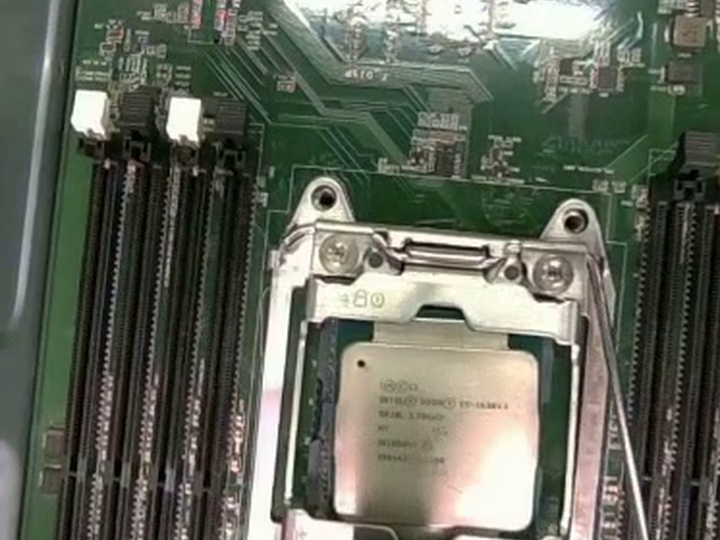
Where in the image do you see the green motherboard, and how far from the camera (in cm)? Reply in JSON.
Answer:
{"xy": [398, 27], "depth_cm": 17.3}

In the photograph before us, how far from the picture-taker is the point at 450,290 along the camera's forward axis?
16.5 centimetres

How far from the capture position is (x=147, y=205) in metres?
0.171

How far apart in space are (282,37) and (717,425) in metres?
0.129

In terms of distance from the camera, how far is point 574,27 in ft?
0.562

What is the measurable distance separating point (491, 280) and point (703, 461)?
60 mm

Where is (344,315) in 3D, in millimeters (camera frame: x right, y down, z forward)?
(-3, 10, 165)

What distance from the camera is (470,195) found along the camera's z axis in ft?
0.564

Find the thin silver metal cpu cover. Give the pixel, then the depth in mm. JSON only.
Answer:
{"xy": [581, 432], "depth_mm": 169}

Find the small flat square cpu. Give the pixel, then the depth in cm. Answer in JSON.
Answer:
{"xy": [429, 421], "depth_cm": 16.3}

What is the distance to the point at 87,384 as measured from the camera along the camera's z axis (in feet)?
0.564

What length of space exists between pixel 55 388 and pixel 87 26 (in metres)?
0.085

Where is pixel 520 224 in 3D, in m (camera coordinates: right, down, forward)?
(0.036, -0.010, 0.171)

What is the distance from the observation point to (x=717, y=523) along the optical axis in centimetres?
16.7

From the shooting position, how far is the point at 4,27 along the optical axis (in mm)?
151

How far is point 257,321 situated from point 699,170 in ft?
0.322

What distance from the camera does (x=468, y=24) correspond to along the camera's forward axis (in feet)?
0.565

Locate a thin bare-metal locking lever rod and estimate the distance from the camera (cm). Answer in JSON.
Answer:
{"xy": [626, 442], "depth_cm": 16.8}
